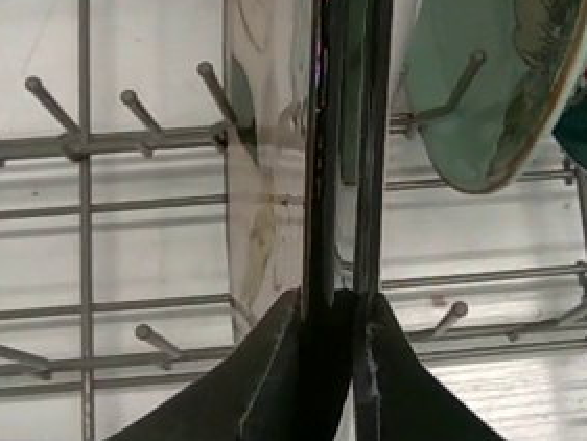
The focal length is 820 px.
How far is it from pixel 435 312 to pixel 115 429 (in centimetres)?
13.8

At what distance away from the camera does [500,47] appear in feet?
0.83

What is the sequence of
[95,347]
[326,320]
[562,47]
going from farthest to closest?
[95,347], [562,47], [326,320]

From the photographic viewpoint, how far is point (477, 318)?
33.3 centimetres

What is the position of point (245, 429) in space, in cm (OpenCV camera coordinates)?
(-0.5, 2.1, 8.5)

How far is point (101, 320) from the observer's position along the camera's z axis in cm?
34.5

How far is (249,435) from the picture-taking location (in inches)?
3.29

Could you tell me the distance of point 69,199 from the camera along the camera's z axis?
35.6cm

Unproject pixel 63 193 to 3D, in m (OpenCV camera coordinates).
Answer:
(-0.097, -0.011, 0.357)

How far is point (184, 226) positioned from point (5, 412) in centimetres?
10.4

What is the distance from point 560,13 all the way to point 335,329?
0.13 m

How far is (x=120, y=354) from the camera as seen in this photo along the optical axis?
1.126 feet

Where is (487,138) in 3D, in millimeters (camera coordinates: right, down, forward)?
(62, -26, 255)

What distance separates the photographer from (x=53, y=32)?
1.226 ft

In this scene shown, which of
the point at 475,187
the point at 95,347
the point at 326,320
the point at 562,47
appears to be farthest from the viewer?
the point at 95,347

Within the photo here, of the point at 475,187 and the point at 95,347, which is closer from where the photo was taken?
the point at 475,187

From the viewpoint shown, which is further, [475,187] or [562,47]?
[475,187]

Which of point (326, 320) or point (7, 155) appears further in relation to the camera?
point (7, 155)

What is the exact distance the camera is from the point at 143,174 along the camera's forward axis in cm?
35.7

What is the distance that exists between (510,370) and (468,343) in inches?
0.80

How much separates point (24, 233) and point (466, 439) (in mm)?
301

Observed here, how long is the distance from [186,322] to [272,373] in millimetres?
244

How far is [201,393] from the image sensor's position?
97 millimetres
